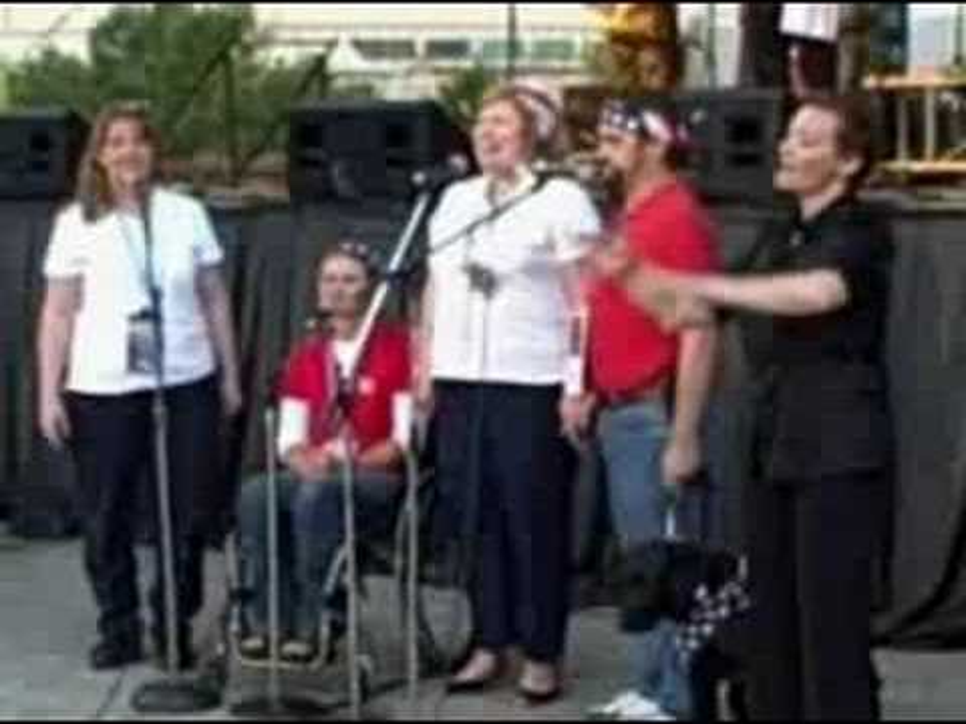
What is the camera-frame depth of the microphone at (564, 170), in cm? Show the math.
Edge pixels: (533, 167), (601, 175)
Real size across the line of sight ≈ 20.5 cm
Size in pixels = √((601 - 533)² + (175 - 167)²) = 68 px
Focal length ≈ 2950 px
Depth = focal length · real size / size in pixels = 2950 · 20.5 / 68 = 889.3 cm
